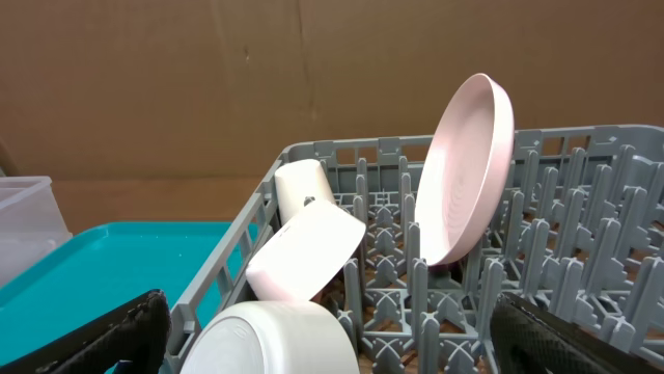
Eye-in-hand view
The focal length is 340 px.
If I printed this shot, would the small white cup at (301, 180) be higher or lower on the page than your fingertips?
In the shot, the small white cup at (301, 180) appears higher than the fingertips.
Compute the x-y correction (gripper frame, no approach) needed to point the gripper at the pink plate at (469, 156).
The in-plane displacement from the gripper axis to the pink plate at (469, 156) amounts to 14.1 centimeters to the right and 4.4 centimeters down.
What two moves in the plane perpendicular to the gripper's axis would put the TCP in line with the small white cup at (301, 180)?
It's 3.3 centimeters to the left and 8.1 centimeters down in the gripper's frame.
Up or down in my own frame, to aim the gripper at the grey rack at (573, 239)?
In the gripper's frame, pointing straight at the grey rack at (573, 239) requires the gripper to move down.
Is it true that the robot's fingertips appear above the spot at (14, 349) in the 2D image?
Yes.
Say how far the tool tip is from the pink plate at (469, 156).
Distance is 29.3 centimeters.
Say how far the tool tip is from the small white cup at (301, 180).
Distance is 29.1 centimeters.
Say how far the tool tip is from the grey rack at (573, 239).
Distance is 34.5 centimeters.
